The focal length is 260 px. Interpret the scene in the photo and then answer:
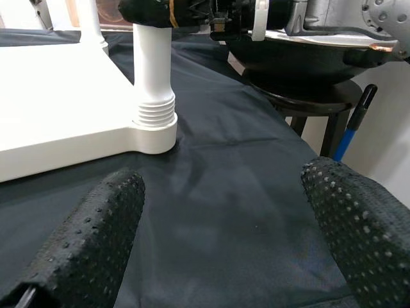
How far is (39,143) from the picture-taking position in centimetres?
25.2

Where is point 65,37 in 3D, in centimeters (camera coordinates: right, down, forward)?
(-37.1, -30.2, 66.2)

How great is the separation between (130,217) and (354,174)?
7.4 cm

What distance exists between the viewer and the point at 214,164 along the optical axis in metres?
0.314

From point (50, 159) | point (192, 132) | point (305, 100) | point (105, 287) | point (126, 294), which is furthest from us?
point (305, 100)

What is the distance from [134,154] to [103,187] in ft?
0.784

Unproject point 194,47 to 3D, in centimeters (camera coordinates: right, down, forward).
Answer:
(-3.1, -26.0, 62.9)

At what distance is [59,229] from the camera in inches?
2.62

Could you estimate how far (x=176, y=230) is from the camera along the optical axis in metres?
0.236

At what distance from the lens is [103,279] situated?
66mm

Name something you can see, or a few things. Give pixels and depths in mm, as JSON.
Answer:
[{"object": "socket", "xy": [155, 139], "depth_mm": 301}]

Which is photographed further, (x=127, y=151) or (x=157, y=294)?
(x=127, y=151)

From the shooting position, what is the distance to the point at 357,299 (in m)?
0.071

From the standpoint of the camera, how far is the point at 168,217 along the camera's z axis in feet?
0.814

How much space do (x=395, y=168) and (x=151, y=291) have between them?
738 millimetres

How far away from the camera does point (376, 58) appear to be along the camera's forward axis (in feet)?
1.332

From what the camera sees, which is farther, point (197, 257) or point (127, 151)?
point (127, 151)

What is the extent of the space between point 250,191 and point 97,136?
0.179 metres
